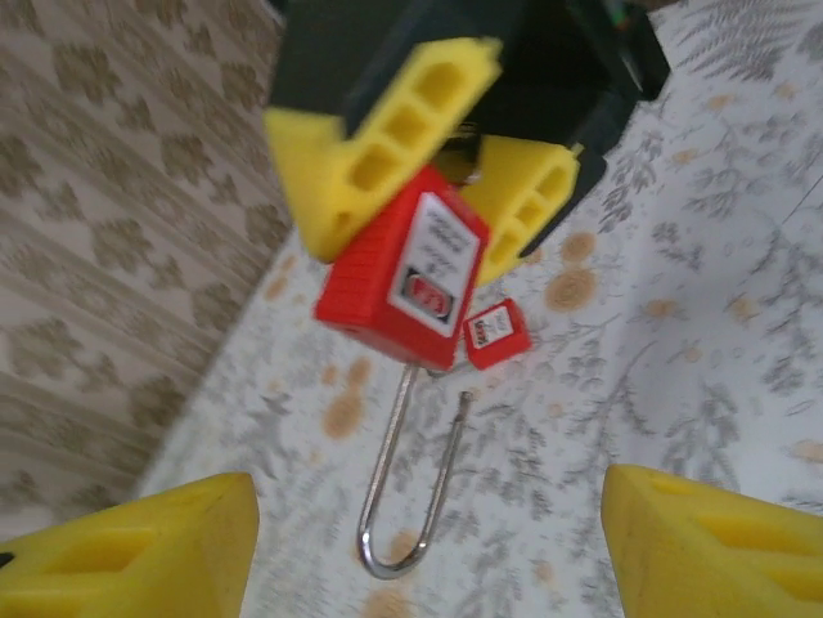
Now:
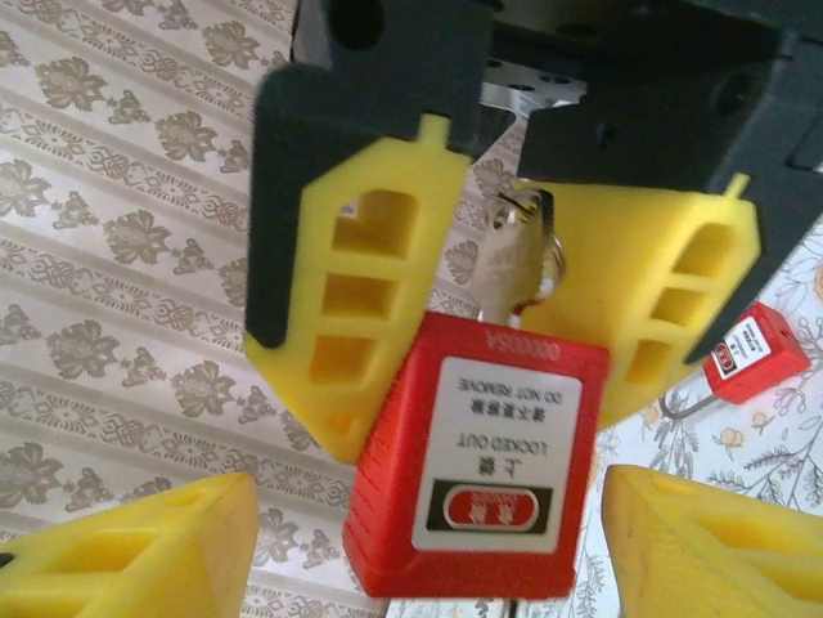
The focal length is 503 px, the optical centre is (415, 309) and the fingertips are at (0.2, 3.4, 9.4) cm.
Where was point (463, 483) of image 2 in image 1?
[418, 273]
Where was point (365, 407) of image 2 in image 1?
[364, 215]
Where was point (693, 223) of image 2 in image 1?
[552, 164]
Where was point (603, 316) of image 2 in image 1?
[491, 210]
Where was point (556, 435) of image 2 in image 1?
[462, 267]
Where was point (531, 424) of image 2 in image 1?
[454, 254]
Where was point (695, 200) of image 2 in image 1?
[557, 150]
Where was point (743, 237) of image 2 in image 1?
[569, 183]
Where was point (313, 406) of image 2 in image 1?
[334, 200]
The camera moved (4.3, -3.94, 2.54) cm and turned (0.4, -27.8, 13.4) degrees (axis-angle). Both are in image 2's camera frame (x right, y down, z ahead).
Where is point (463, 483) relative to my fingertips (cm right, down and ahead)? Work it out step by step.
Same point in image 1: (418, 273)
Lens distortion: small
With the camera's turn undone = (418, 273) rotated by (-0.4, 27.8, -13.4) degrees = (671, 241)
Disparity in y = 241 - 483 = -242 px
Pixels from centre = 241 - 309 = -68 px
Depth = (focal length * move down - pixels from centre * move ahead) / disparity = (503 * (-3.94) - (-68) * 2.54) / (-242) = (-1981.82 - (-172.72)) / (-242) = -1809.1 / (-242) = 7.5 cm
Right of the camera = (x - centre x) * depth / focal length = (463 - 415) * 7.5 / 503 = 0.7 cm
Down from the camera = (y - centre y) * depth / focal length = (483 - 309) * 7.5 / 503 = 2.6 cm
Offset = (right, down, depth) - fingertips = (0.7, 2.6, 7.5) - (0.2, 3.4, 9.4) = (0.5, -0.8, -1.9) cm
Would closing now pinch that exact spot? maybe
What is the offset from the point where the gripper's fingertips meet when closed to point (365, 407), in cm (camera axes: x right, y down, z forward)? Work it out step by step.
Same point in image 1: (364, 215)
Lens distortion: small
With the camera's turn undone = (364, 215) rotated by (-0.4, 27.8, -13.4) degrees = (593, 198)
Disparity in x = 593 - 365 = 228 px
Pixels from centre = 593 - 415 = 178 px
Depth = (focal length * move right - pixels from centre * move ahead) / disparity = (503 * 4.3 - 178 * 2.54) / 228 = (2162.9 - 452.12) / 228 = 1710.78 / 228 = 7.5 cm
Right of the camera = (x - centre x) * depth / focal length = (365 - 415) * 7.5 / 503 = -0.7 cm
Down from the camera = (y - centre y) * depth / focal length = (407 - 309) * 7.5 / 503 = 1.5 cm
Offset = (right, down, depth) - fingertips = (-0.7, 1.5, 7.5) - (0.2, 3.4, 9.4) = (-0.9, -1.9, -1.9) cm
Would closing now pinch that exact spot? no
